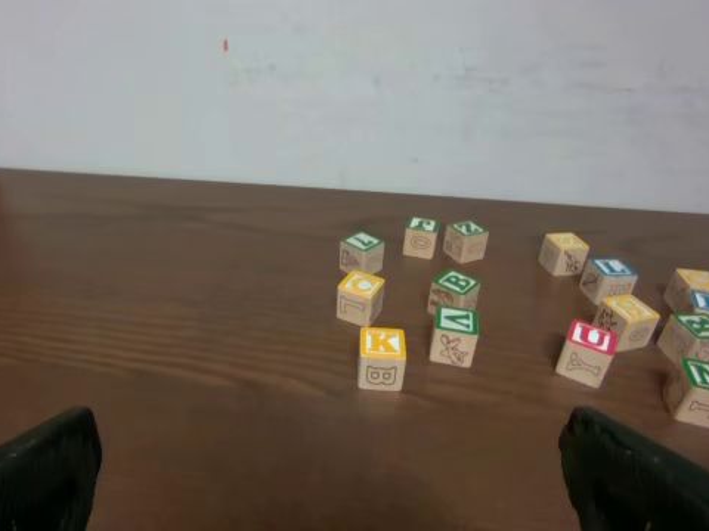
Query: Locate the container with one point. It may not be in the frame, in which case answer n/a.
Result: n/a
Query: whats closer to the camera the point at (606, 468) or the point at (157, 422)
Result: point at (606, 468)
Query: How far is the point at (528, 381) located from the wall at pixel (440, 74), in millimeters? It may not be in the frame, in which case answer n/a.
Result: 360
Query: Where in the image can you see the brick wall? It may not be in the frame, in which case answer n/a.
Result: n/a
